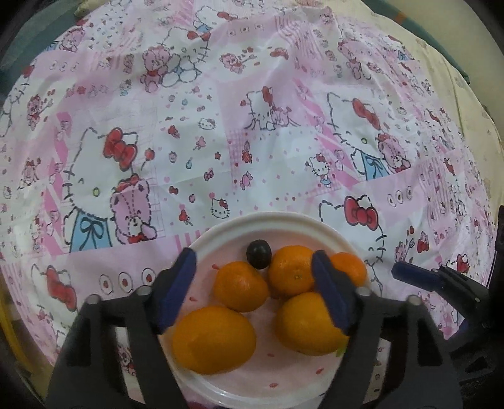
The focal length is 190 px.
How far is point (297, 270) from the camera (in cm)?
14.5
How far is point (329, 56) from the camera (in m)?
0.238
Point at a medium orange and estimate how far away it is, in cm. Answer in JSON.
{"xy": [240, 287], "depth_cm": 13.2}
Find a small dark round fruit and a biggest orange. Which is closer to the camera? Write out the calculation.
Small dark round fruit: pixel (258, 250), depth ≈ 15.5 cm
Biggest orange: pixel (214, 340), depth ≈ 9.8 cm
Comparison: 9.8 < 15.5
Closer to the camera: biggest orange
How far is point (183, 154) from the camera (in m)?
0.166
